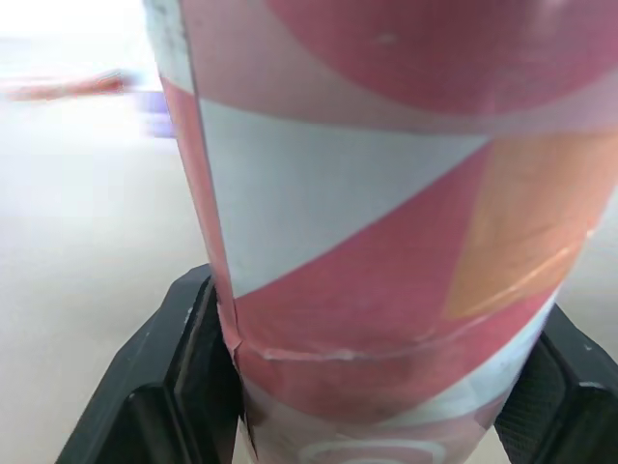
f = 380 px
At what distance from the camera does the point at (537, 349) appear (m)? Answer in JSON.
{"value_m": 0.064}
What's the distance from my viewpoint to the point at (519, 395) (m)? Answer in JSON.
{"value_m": 0.067}
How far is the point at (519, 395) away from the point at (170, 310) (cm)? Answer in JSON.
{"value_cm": 6.3}
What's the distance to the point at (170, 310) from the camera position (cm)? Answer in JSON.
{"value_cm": 6.5}
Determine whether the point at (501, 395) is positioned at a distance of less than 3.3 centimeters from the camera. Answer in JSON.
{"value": false}
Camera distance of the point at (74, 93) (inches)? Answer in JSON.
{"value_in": 16.1}
